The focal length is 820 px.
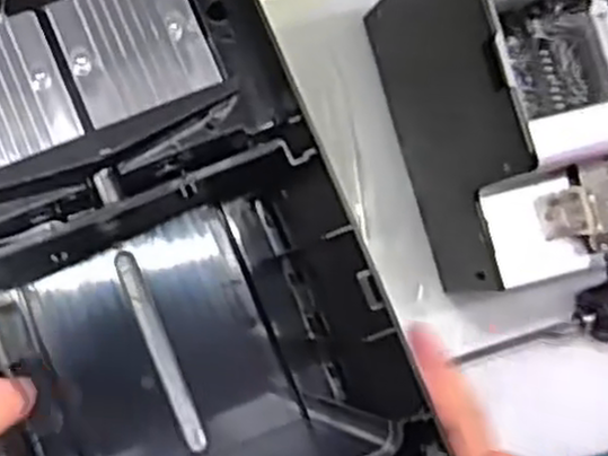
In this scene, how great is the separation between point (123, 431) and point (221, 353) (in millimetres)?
75

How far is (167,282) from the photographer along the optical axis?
1.616ft

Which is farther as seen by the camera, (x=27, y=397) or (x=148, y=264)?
(x=148, y=264)

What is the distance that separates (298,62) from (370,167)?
0.08m

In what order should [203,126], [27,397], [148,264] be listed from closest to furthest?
[27,397] → [203,126] → [148,264]

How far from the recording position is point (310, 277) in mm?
495

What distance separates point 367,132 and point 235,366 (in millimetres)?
167

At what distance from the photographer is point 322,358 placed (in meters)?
0.49

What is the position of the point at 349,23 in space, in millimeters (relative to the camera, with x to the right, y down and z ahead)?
(25, -129, 537)

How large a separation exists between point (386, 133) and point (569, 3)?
12.1 cm

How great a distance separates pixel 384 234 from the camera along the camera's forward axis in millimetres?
534

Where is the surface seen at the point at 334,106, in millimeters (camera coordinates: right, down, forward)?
(16, -76, 534)

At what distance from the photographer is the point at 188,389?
0.49 meters

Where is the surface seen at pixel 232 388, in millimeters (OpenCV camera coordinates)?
(-44, 97, 495)

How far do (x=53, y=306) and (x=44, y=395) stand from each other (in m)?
0.05

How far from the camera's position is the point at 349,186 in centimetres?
53.4

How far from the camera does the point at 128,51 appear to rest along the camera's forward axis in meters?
0.40

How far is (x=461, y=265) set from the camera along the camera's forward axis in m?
0.53

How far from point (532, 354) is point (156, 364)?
23.6 centimetres

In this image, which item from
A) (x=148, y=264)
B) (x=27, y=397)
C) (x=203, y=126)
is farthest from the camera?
(x=148, y=264)

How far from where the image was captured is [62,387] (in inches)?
18.50

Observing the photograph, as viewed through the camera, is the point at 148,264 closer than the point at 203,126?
No
